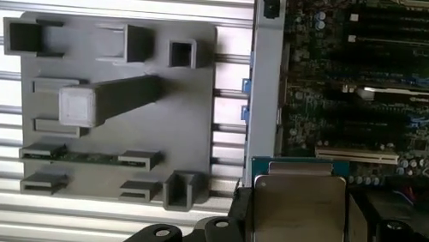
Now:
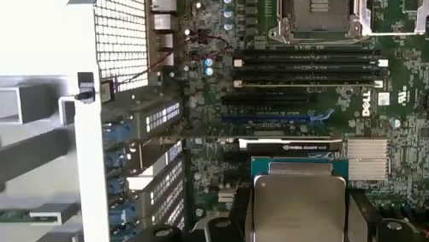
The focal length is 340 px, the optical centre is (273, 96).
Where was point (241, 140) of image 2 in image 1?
[366, 88]
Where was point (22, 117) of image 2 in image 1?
[127, 55]
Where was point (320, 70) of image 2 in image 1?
[428, 34]
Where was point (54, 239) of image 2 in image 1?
[138, 186]
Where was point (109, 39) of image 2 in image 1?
out of view
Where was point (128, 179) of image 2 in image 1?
hidden
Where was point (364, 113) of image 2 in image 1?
out of view
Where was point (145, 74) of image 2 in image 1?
hidden
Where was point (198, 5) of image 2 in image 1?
out of view
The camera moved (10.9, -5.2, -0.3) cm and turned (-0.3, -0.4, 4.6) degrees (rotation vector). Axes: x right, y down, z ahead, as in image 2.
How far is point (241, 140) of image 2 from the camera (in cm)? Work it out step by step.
Match in image 1: (366, 88)
Lens distortion: small
Corrected for the turn = (366, 88) rotated by (0.3, 0.4, -4.6) degrees = (368, 79)
Parallax in x = 368 - 241 = 127 px
Pixels from centre = 368 - 273 = 95 px
Depth = (focal length * move right - pixels from centre * move ahead) / parallax = (340 * 10.9 - 95 * (-0.3)) / 127 = (3706 - (-28.5)) / 127 = 3734.5 / 127 = 29.4 cm
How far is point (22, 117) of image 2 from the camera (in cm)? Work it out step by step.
Match in image 1: (127, 55)
Lens distortion: small
Corrected for the turn = (127, 55) rotated by (0.3, 0.4, -4.6) degrees = (127, 65)
Parallax in x = 127 - 22 = 105 px
Pixels from centre = 127 - 273 = -146 px
Depth = (focal length * move right - pixels from centre * move ahead) / parallax = (340 * 10.9 - (-146) * (-0.3)) / 105 = (3706 - 43.8) / 105 = 3662.2 / 105 = 34.9 cm
